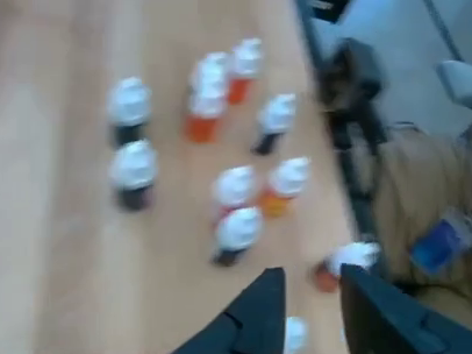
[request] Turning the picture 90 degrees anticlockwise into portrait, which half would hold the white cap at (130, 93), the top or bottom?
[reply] Bottom.
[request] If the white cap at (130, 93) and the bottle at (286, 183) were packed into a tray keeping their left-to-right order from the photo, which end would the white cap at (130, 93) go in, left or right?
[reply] Left.
